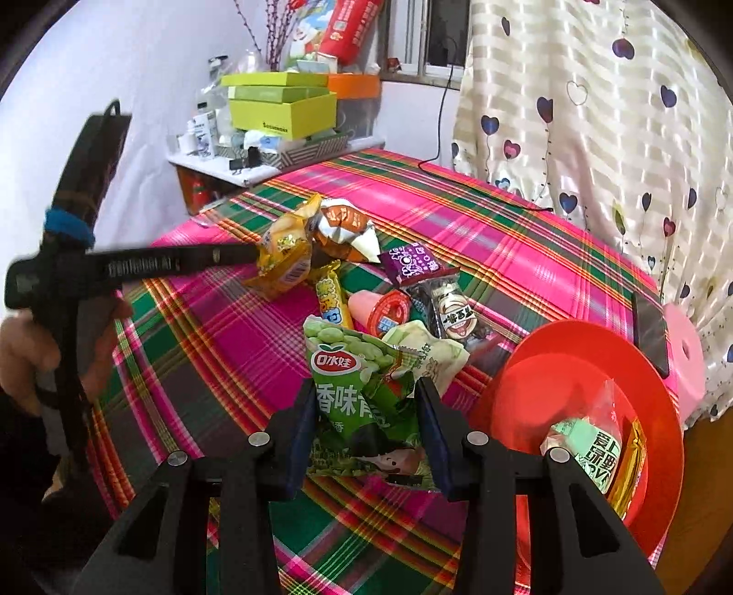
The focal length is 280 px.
point (341, 408) range from camera ... 4.1 inches.
depth of point (441, 163) ... 26.9 inches.
closer: point (577, 414) or point (573, 187) ... Point (577, 414).
nearer to lens (point (366, 501) / point (506, 246)) ... Point (366, 501).
viewer distance to point (410, 98) ... 25.3 inches.
